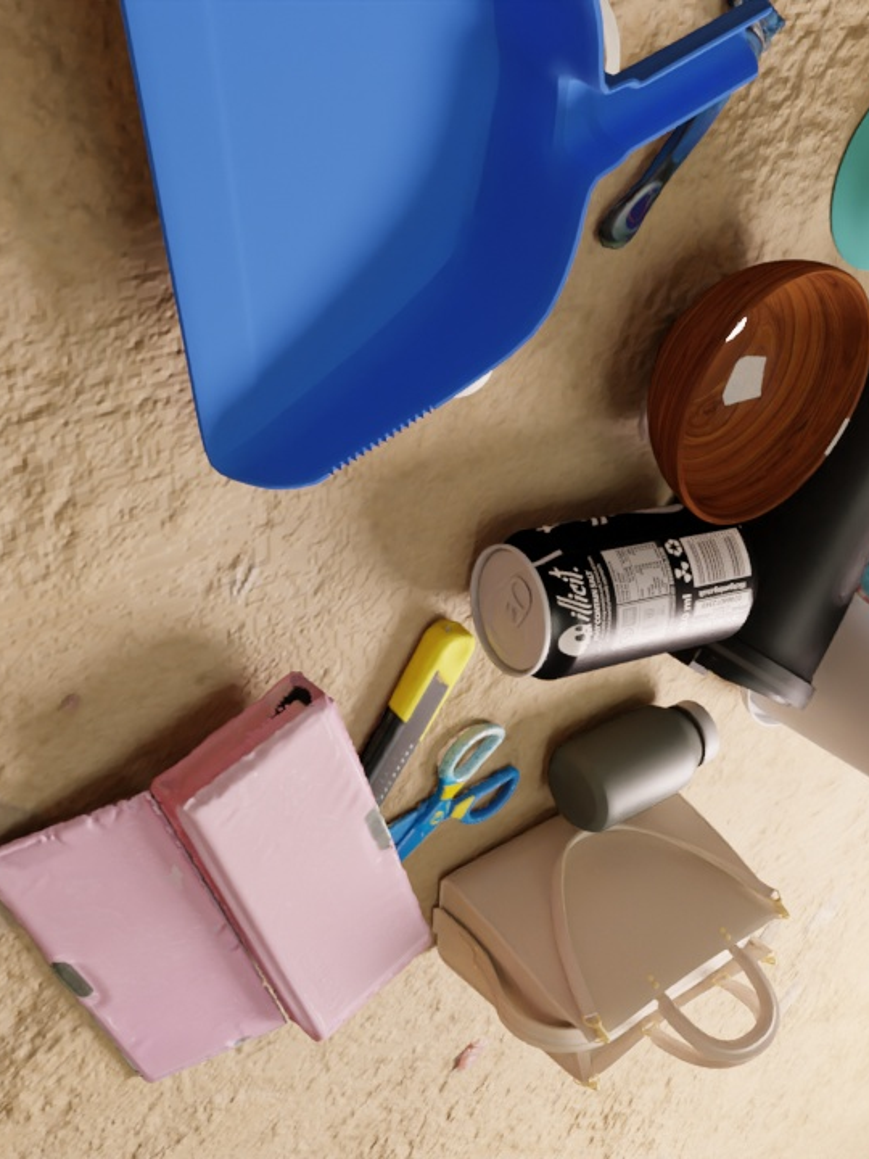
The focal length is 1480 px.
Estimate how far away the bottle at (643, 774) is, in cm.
93.8
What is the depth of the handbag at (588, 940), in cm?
92.3
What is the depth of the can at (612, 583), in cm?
79.9
